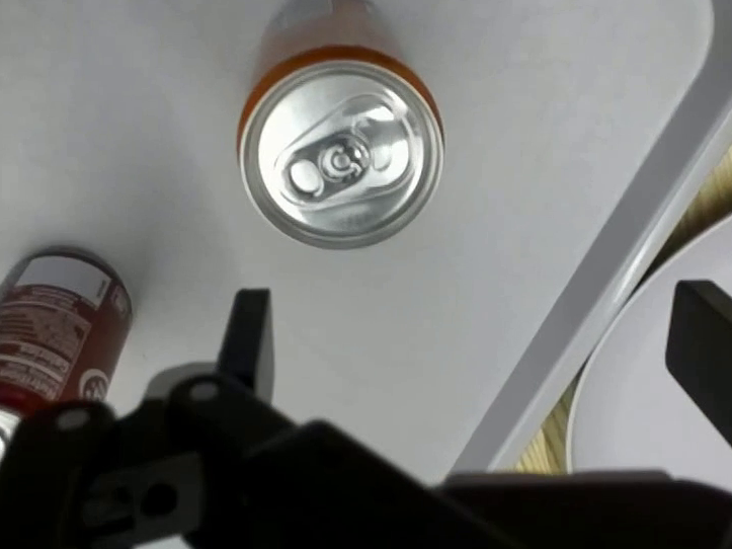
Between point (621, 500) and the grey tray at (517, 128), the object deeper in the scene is the grey tray at (517, 128).
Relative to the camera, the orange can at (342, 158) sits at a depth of 19.5 centimetres.
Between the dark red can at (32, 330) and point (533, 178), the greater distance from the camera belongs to point (533, 178).
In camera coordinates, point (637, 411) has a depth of 37.9 centimetres.
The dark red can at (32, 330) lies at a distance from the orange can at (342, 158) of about 13.7 centimetres.
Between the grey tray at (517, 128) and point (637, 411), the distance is 16.6 centimetres.
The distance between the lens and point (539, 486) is 9.5 centimetres.
